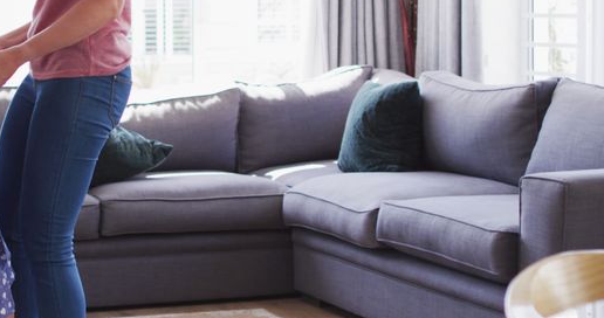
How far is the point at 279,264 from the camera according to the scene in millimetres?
4751

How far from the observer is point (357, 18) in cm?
592

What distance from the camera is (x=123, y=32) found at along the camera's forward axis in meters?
2.84

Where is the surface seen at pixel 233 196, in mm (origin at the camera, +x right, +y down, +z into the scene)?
(-251, 139, 4642)

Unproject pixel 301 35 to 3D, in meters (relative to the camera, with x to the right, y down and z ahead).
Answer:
(0.00, -0.58, 6.00)

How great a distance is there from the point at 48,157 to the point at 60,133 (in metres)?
0.06

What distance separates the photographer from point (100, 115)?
281 centimetres

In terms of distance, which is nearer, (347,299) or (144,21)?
(347,299)

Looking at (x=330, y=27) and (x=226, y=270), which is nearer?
(x=226, y=270)

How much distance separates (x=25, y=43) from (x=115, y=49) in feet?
0.68

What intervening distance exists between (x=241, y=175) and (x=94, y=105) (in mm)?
2158

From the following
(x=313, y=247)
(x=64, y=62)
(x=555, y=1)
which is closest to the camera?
(x=64, y=62)

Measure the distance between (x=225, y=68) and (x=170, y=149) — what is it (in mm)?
1225

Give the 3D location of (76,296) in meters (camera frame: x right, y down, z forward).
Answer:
(-0.51, 0.31, 2.89)

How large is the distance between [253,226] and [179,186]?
0.31 metres

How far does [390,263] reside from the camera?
412 centimetres

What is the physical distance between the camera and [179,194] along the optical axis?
4.56 metres

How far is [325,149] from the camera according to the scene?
532 cm

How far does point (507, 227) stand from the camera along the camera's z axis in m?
3.58

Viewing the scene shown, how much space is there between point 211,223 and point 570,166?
1.31 m

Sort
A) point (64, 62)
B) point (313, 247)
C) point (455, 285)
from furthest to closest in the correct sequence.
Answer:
1. point (313, 247)
2. point (455, 285)
3. point (64, 62)

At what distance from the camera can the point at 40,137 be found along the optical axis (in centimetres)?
276

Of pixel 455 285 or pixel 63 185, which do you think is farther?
pixel 455 285
